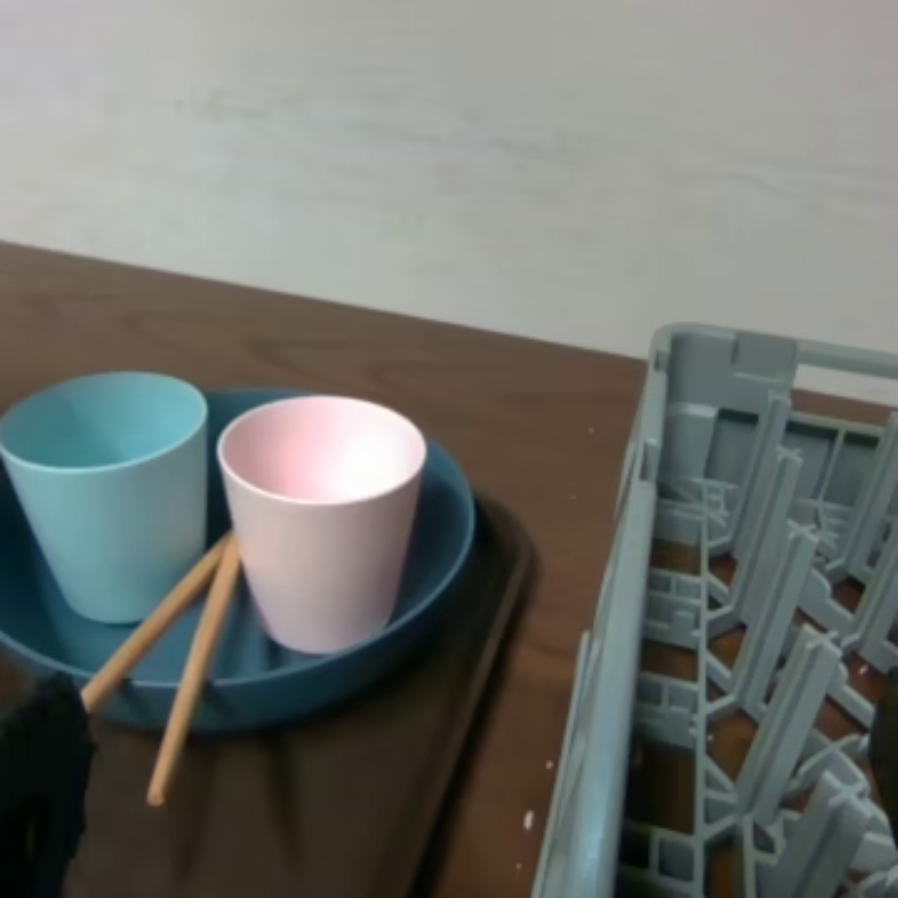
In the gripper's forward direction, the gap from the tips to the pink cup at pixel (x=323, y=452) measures 22.4 cm.
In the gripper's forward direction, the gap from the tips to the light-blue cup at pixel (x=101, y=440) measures 23.0 cm.
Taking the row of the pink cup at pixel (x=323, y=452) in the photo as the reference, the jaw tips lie below it.
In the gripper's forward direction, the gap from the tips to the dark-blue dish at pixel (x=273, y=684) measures 13.7 cm.
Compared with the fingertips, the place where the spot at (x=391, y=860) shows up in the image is lower.
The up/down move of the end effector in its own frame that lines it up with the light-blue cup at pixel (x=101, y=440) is 6.5 cm down.
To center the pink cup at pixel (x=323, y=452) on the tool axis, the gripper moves 5.7 cm left and 6.7 cm down.
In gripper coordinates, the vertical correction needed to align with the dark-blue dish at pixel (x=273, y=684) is 11.1 cm down.
